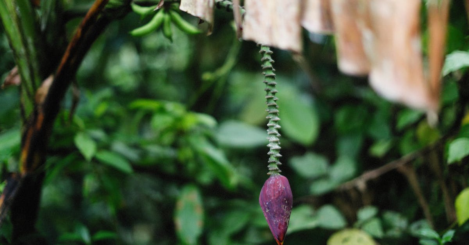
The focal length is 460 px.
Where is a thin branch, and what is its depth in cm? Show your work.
Pixel: (382, 170)
Edges: (339, 189), (433, 147)
Span in pixels = √((433 − 339)² + (189 − 147)²) = 103 px
Real span ≈ 49.6 cm
Distance from the camera = focal length × real span / span in pixels = 460 × 49.6 / 103 = 221.5 cm
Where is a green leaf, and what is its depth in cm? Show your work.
Pixel: (189, 215)
Edges: (188, 244), (190, 184)
Span in pixels = √((190 − 188)² + (244 − 184)²) = 60 px
Real span ≈ 29.2 cm
Distance from the camera = focal length × real span / span in pixels = 460 × 29.2 / 60 = 223.9 cm
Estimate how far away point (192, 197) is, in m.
2.297
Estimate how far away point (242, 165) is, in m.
3.115
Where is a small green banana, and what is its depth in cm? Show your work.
Pixel: (149, 25)
Edges: (133, 36), (166, 14)
Span in pixels = √((166 − 133)² + (36 − 14)²) = 40 px
Real span ≈ 12.2 cm
Distance from the camera = focal length × real span / span in pixels = 460 × 12.2 / 40 = 140.3 cm
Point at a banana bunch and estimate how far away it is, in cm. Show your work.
Pixel: (162, 21)
Edges: (133, 11), (200, 31)
Span in pixels = √((200 − 133)² + (31 − 11)²) = 70 px
Real span ≈ 21.8 cm
Distance from the camera = focal length × real span / span in pixels = 460 × 21.8 / 70 = 143.3 cm
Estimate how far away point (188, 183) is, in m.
2.422
